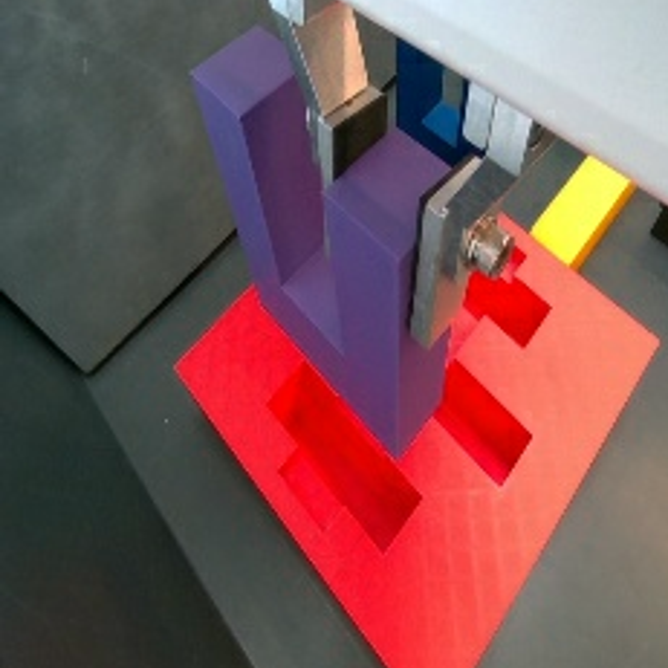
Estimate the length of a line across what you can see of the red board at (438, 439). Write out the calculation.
True size ≈ 23.6 cm
Edges: (299, 541), (617, 310)
Size in pixels = √((617 - 299)² + (541 - 310)²) = 393 px
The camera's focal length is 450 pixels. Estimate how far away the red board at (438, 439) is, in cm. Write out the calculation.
Distance = focal length × true size / size in pixels = 450 × 23.6 / 393 = 27.0 cm
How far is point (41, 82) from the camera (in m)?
0.332
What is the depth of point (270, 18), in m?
0.406
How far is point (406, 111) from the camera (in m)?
0.415
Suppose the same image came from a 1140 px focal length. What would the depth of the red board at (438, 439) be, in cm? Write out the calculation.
Distance = focal length × true size / size in pixels = 1140 × 23.6 / 393 = 68.5 cm
